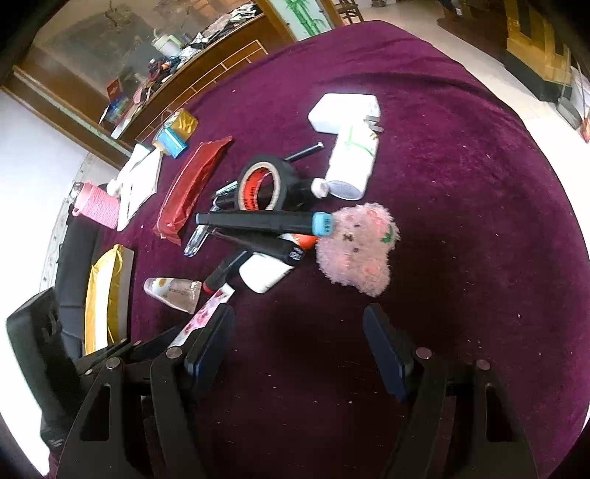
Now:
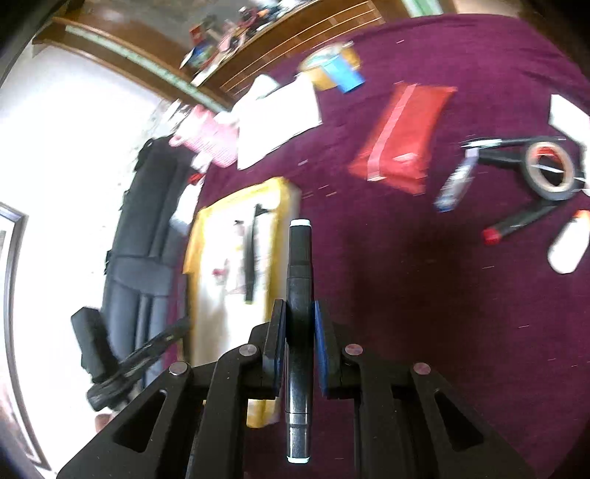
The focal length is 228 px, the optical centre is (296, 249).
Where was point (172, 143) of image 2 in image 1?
[73, 213]
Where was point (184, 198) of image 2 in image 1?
hidden
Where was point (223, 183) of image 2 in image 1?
[110, 244]
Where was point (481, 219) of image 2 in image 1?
[209, 260]
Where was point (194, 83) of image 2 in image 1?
[113, 136]
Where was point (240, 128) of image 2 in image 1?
[121, 195]
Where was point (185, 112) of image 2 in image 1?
[78, 189]
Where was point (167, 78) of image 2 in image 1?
[92, 131]
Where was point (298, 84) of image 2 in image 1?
[155, 153]
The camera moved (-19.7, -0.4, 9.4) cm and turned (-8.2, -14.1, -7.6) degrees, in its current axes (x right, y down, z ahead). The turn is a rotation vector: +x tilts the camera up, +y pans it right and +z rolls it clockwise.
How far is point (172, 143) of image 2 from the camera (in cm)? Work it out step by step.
Match in image 1: (73, 213)
Lens distortion: too large to triangulate
Depth ≈ 36.6 cm
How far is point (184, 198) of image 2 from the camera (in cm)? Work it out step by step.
Match in image 1: hidden, so can't triangulate
Depth ≈ 108.2 cm
